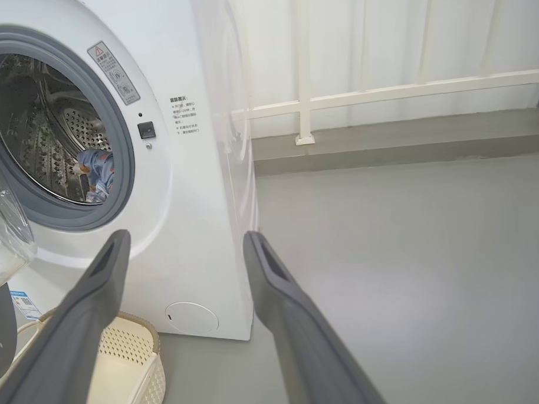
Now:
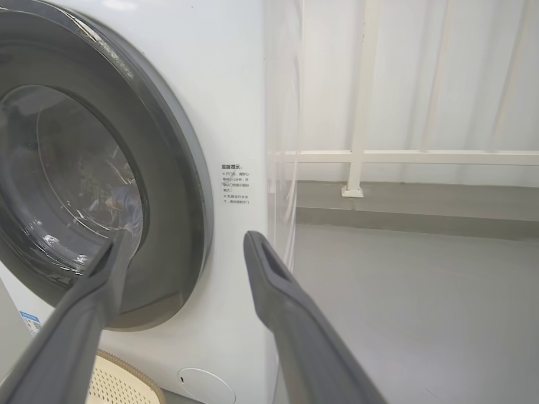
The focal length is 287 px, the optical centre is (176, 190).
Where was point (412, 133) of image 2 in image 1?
[351, 77]
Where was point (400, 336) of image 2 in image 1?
[356, 253]
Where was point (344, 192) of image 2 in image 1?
[297, 141]
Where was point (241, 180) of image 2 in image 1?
[189, 110]
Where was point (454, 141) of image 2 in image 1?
[389, 80]
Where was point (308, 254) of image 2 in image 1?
[272, 200]
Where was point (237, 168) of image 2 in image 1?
[184, 100]
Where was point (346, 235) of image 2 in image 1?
[304, 179]
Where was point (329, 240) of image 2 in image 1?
[290, 186]
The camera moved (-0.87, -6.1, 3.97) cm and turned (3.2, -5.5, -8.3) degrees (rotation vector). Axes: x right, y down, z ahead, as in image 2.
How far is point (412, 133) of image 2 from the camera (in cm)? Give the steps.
Same point in image 1: (351, 77)
Lens distortion: too large to triangulate
Depth ≈ 92.0 cm
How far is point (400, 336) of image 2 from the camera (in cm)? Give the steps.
Same point in image 1: (356, 253)
Lens distortion: too large to triangulate
Depth ≈ 62.0 cm
